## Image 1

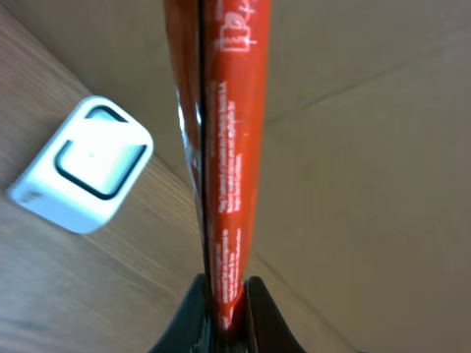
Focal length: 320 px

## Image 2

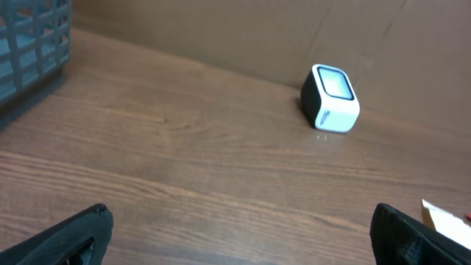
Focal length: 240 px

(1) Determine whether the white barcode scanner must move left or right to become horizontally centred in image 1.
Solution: right
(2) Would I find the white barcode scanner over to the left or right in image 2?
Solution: right
